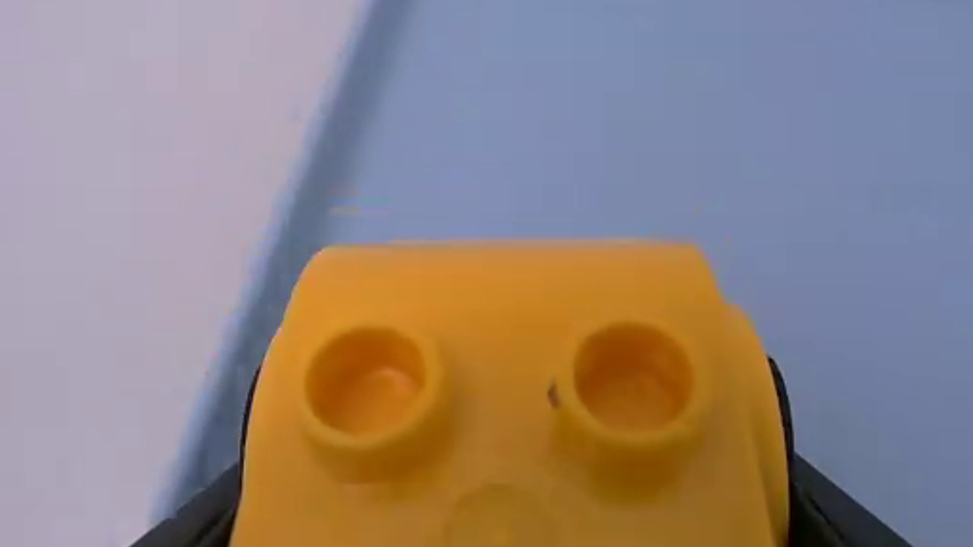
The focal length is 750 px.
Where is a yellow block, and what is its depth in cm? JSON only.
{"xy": [518, 462], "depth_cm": 6.3}
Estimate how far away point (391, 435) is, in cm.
6.1
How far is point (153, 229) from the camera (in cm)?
15.5
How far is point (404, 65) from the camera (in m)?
0.176
